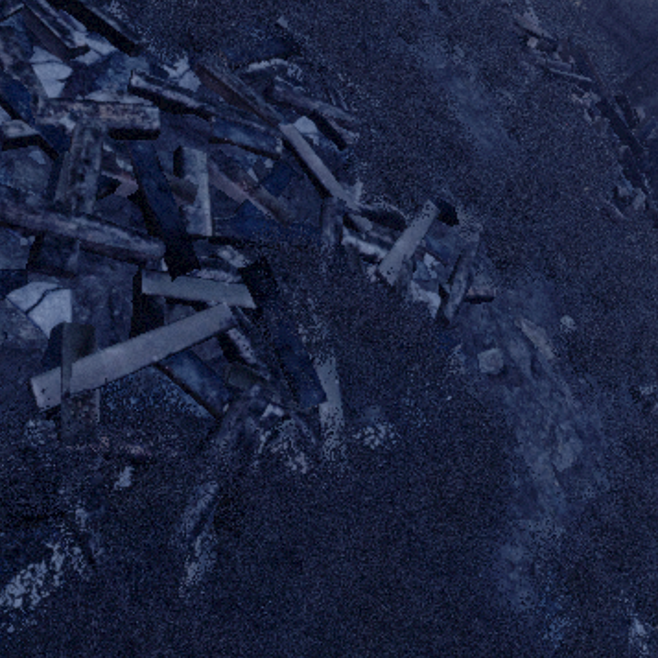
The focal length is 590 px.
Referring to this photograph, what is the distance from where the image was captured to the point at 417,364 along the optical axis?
16.8ft

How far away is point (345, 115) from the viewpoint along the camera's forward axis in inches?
242

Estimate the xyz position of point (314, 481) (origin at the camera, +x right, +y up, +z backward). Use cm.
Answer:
(-7, -98, -425)

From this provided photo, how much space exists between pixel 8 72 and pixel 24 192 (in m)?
1.06

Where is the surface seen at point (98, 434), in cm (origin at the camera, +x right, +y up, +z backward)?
(-130, -56, -373)

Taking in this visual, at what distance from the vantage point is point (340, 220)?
549 cm

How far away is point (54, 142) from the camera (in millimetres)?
4241

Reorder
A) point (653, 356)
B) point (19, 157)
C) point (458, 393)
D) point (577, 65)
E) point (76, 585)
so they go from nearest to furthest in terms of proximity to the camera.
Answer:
point (76, 585) → point (19, 157) → point (458, 393) → point (653, 356) → point (577, 65)

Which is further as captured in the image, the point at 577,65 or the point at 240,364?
the point at 577,65

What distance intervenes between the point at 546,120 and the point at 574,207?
194 cm

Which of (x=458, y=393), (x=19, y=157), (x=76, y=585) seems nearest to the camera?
(x=76, y=585)

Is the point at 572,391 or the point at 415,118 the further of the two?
the point at 572,391

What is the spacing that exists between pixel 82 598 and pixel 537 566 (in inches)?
148

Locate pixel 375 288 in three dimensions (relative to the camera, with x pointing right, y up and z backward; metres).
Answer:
(0.42, 0.38, -5.15)

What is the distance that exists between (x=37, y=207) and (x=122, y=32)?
1.95 m

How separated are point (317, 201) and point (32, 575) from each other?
3635 mm

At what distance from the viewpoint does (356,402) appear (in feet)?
15.0

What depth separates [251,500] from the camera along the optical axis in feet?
13.1

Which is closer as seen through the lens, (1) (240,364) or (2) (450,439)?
(1) (240,364)

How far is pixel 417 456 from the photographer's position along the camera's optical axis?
16.1ft

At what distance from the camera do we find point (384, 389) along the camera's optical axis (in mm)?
4954

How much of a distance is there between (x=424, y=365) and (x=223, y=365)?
1.76m

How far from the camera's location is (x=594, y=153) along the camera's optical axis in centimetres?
900
